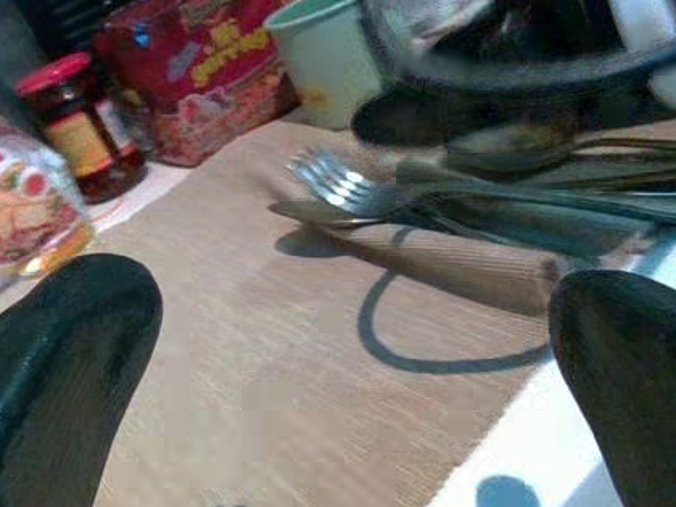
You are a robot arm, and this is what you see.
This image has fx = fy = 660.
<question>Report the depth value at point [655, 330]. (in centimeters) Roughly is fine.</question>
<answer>8 centimeters</answer>
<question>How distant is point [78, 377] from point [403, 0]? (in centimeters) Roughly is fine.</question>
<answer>51 centimeters</answer>
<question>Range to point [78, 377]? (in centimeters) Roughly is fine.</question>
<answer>7 centimeters</answer>
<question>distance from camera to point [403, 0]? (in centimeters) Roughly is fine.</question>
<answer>52 centimeters</answer>
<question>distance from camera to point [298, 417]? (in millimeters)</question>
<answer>227 millimeters</answer>
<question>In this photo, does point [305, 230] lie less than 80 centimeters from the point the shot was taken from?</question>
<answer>yes</answer>
